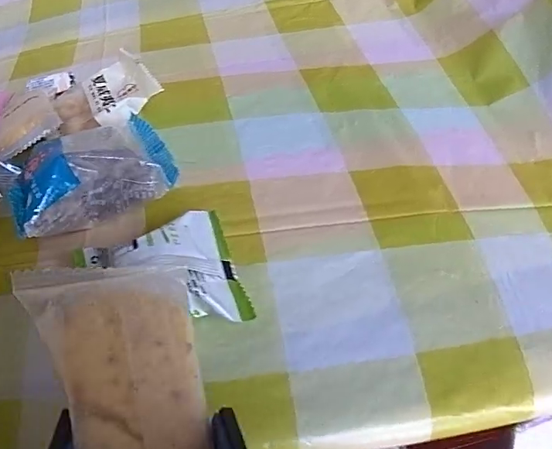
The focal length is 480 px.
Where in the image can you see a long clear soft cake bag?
(132, 408)

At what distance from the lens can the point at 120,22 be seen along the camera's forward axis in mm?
397

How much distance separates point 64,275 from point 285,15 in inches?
13.14

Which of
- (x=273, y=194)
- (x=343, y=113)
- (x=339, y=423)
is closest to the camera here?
(x=339, y=423)

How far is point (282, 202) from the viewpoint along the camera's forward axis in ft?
0.817

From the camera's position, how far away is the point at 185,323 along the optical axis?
0.124m

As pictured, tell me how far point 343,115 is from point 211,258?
6.01 inches

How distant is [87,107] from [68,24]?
19.4 cm

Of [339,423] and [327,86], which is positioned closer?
[339,423]

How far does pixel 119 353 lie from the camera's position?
0.379 ft

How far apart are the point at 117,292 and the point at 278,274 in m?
0.104

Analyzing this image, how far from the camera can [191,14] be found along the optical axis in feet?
1.307

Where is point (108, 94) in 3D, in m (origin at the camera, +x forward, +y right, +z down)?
(0.275, -0.098, -0.083)

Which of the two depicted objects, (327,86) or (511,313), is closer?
(511,313)

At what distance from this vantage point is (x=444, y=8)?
356 mm

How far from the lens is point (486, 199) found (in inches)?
10.26

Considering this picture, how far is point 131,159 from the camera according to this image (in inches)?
8.35

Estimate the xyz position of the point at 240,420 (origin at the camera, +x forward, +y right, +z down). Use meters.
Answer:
(0.172, -0.011, 0.074)
